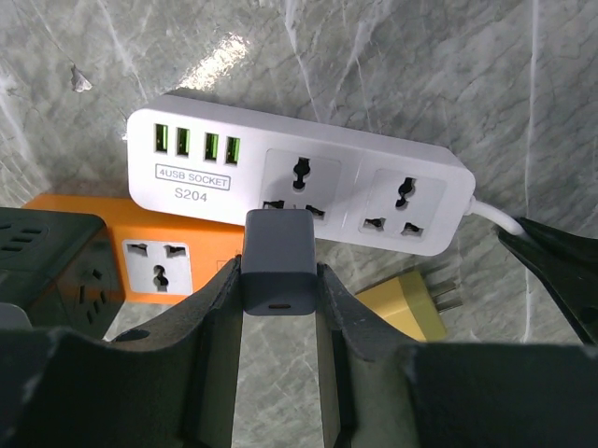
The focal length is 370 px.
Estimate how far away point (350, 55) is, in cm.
17.0
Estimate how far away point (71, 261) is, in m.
0.148
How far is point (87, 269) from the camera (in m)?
0.160
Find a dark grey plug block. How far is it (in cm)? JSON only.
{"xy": [278, 277], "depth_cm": 12.9}
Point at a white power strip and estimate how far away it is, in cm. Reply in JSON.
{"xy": [215, 162], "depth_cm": 16.4}
